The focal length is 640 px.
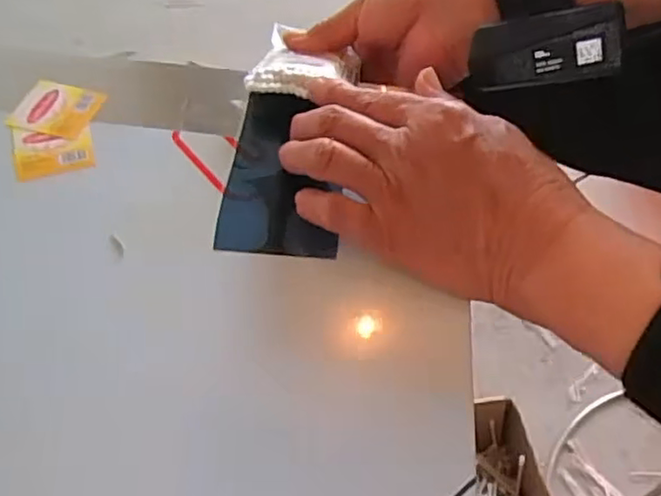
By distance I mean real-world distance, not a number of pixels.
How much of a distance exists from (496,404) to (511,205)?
0.45m

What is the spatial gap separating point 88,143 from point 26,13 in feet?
3.30

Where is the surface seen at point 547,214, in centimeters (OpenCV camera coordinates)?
(9.1, -1.4, 27.1)

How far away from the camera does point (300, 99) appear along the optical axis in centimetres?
35.0

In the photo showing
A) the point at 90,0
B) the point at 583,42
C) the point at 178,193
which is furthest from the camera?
the point at 90,0

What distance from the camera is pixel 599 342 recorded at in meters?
0.25

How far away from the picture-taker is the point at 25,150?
34.2 centimetres

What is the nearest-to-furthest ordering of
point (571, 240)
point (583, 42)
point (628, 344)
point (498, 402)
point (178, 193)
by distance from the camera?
point (628, 344), point (571, 240), point (583, 42), point (178, 193), point (498, 402)

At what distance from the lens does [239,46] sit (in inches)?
48.30

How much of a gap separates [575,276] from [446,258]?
59 mm

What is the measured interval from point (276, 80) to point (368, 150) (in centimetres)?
8.5

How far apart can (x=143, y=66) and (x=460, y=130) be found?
0.20 meters

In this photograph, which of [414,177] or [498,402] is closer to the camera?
[414,177]

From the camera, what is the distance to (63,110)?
362 mm

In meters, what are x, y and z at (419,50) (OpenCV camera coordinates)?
(0.052, -0.116, 0.377)

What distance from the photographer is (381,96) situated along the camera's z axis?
31.9 cm

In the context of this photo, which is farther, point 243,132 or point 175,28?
point 175,28

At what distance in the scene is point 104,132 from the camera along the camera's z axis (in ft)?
1.16

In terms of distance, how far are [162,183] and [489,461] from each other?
19.38 inches

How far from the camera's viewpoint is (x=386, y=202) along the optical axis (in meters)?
0.29

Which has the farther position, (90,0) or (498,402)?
(90,0)

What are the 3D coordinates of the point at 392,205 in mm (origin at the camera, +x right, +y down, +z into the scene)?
(28, -19, 292)

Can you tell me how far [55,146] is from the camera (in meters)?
0.34
